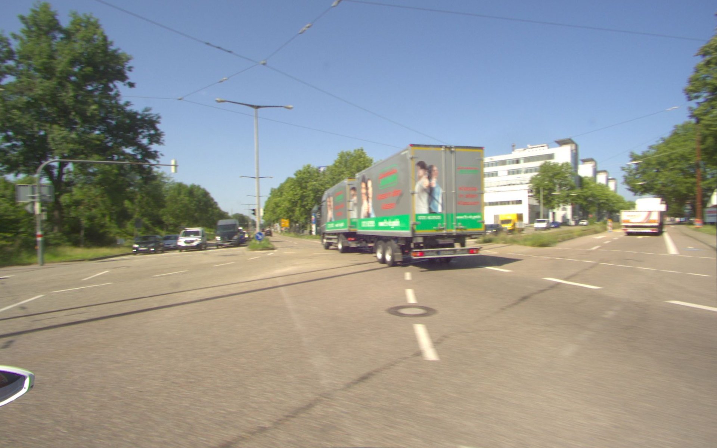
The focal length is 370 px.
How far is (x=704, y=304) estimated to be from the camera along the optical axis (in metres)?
6.48

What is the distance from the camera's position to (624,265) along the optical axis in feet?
40.0

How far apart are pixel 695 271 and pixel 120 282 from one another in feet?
54.7

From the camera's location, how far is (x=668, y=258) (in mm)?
14123

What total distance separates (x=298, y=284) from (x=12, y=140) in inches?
1495

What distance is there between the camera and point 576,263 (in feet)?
42.6

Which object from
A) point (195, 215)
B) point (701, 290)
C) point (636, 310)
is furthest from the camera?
point (195, 215)

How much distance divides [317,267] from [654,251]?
15755 millimetres

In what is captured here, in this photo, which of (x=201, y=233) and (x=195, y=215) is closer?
(x=201, y=233)

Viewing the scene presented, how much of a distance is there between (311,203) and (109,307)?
57.1 m

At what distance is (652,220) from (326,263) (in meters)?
30.6

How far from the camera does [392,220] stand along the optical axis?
40.4ft

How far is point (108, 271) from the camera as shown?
1398cm

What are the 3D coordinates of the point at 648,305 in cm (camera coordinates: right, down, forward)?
(512, 127, 648)

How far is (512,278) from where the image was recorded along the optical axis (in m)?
9.76

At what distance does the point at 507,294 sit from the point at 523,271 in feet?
12.6

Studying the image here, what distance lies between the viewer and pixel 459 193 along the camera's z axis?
10992mm

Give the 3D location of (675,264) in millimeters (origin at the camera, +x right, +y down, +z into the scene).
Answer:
(10455, 1081, 12097)

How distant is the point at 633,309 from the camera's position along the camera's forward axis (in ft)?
20.3

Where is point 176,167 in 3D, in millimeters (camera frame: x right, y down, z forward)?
(-12085, -4013, 24316)

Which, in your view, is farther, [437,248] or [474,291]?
[437,248]

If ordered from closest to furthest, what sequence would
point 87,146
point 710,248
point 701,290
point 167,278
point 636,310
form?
point 636,310, point 701,290, point 167,278, point 710,248, point 87,146
